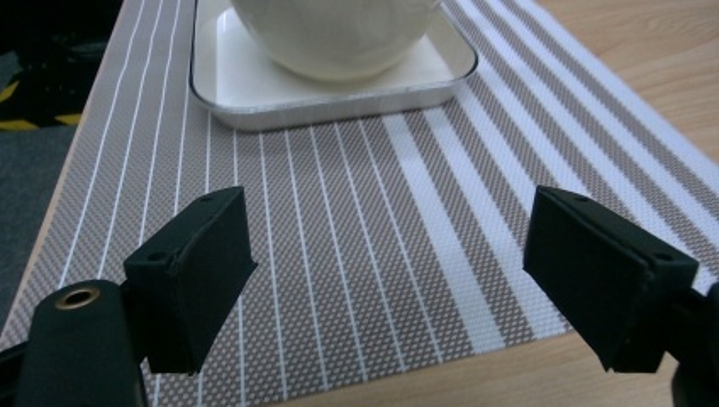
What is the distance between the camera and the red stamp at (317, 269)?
I can't spot any red stamp.

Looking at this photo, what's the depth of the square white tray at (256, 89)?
Around 204 millimetres.

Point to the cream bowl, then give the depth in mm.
(339, 34), 162 millimetres

